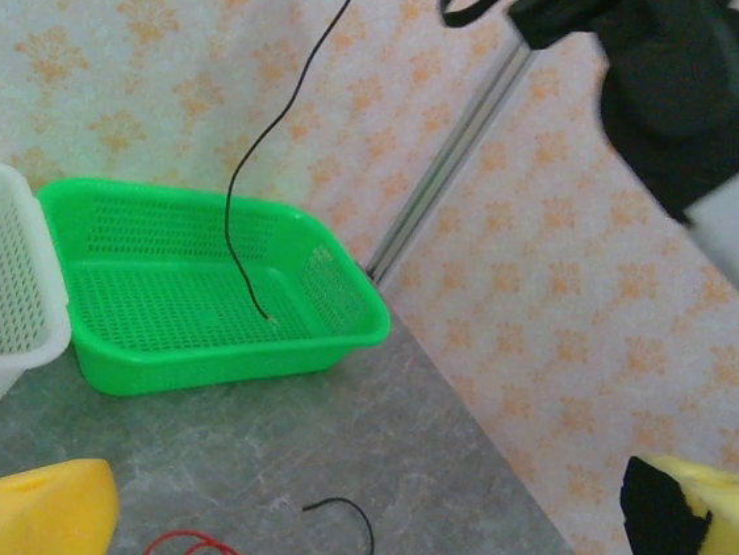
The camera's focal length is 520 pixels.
Prompt: Camera-to-point (614,472) range? (in inches) A rough figure will do. Reply in plain English.
Response: In camera coordinates, point (614,472) has a depth of 26 in.

Prompt: The green basket located at (236,371) and point (175,288): which one is nearer to the camera? Reply in plain English.
Response: Of point (175,288) and the green basket located at (236,371), the one nearer the lens is the green basket located at (236,371).

Prompt: Point (563,516) closer than 67 in to the lens?
Response: Yes.

Prompt: am i right that point (214,208) is further from camera than point (272,518)
Response: Yes.

Prompt: Find the depth of point (718,399). (in inches) A rough figure will do. Reply in plain English.
Response: The estimated depth of point (718,399) from the camera is 23 in.

